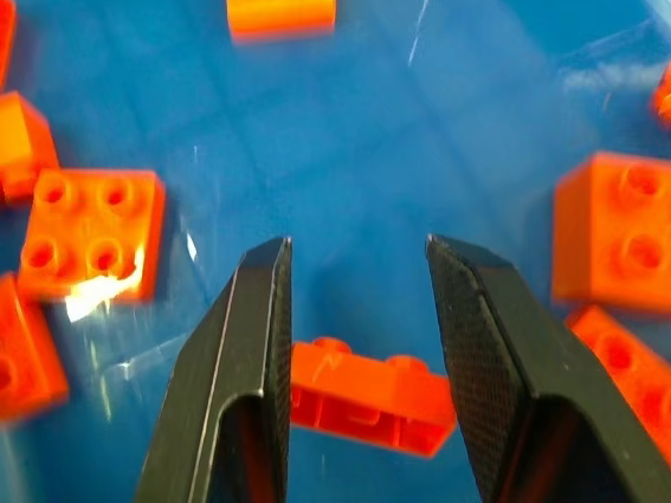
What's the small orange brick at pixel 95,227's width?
Best guess: 3 centimeters.

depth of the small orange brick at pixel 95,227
It's 12 centimeters away.

